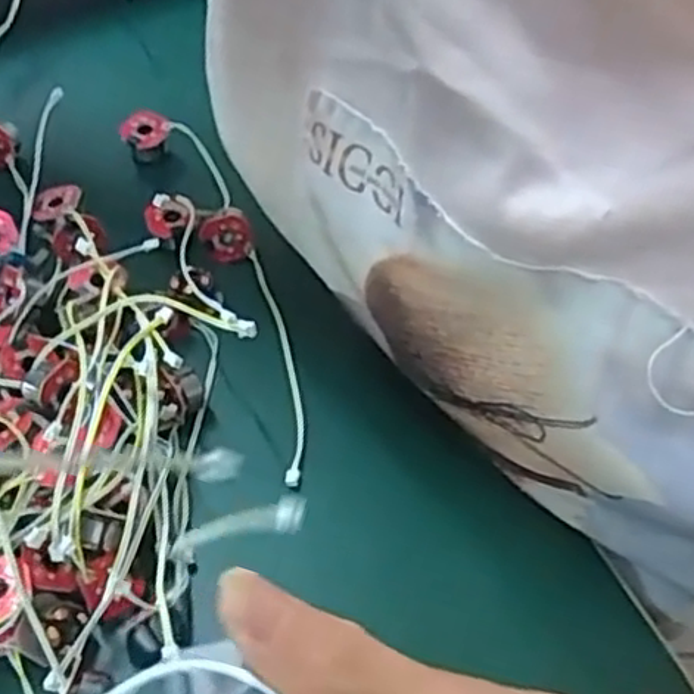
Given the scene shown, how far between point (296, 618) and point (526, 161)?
10.2cm

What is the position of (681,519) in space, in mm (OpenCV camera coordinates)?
(83, 43, 223)

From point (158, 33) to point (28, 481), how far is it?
0.259 meters

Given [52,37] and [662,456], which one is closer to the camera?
[662,456]

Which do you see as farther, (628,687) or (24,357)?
(24,357)

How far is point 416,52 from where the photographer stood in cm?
19.9

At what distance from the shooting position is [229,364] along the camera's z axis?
325mm

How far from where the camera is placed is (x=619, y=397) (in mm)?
211

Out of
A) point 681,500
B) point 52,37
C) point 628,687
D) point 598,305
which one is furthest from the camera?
point 52,37

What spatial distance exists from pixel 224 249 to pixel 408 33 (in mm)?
165

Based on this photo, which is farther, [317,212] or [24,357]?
[24,357]

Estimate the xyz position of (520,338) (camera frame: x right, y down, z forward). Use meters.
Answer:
(0.042, -0.002, 0.221)

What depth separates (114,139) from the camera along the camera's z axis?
0.430 meters

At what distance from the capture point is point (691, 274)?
0.175 m

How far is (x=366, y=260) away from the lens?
25.1 cm

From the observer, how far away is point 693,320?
0.184 meters

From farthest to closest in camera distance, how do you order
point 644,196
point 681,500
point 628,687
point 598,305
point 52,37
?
point 52,37 → point 628,687 → point 681,500 → point 598,305 → point 644,196

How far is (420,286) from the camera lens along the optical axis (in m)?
0.234

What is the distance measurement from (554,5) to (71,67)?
11.68 inches

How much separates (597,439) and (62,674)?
0.522 ft

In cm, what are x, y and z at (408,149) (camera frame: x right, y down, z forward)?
(1.4, -4.5, 21.9)

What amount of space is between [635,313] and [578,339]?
18 millimetres

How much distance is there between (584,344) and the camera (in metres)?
0.207
